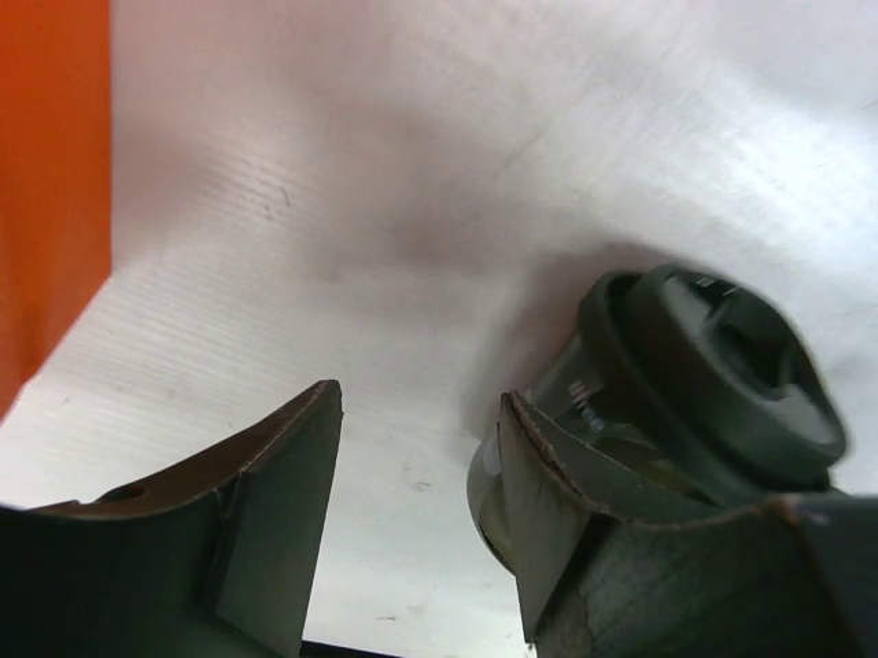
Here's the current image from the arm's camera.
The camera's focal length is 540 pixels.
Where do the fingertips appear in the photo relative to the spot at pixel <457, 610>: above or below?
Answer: In the photo, the fingertips are above the spot at pixel <457, 610>.
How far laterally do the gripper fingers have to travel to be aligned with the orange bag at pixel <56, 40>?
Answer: Looks like 3.0 in left.
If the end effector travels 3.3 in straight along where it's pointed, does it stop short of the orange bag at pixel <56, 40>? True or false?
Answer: False
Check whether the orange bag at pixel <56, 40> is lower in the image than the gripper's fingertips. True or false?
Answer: False.
